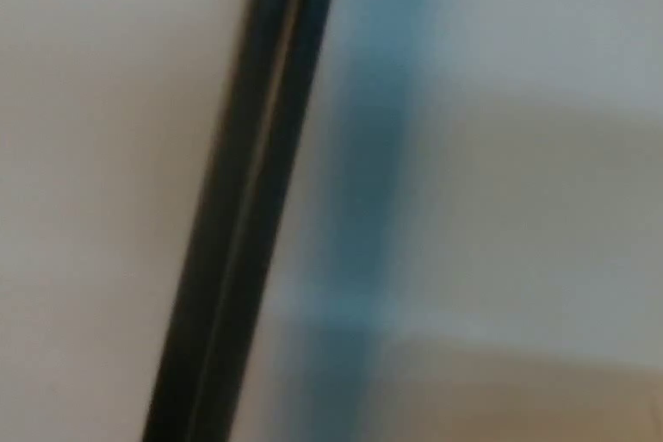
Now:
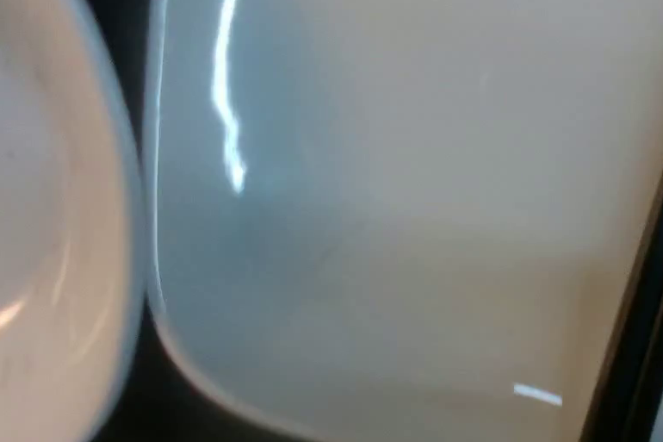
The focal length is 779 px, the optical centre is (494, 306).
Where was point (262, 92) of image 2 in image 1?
out of view
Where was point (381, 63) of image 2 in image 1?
out of view
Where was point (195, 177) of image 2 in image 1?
out of view
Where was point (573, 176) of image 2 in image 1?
[90, 180]
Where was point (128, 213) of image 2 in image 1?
out of view
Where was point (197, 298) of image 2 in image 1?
out of view
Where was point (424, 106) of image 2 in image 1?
out of view
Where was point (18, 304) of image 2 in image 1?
out of view
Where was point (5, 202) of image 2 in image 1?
out of view
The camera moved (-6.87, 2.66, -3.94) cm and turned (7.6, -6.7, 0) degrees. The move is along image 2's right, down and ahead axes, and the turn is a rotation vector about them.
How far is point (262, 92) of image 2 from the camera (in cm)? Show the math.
In image 1: out of view, so can't triangulate
Estimated depth: about 17.5 cm
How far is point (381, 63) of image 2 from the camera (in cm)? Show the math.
In image 1: out of view, so can't triangulate
Estimated depth: about 17.4 cm
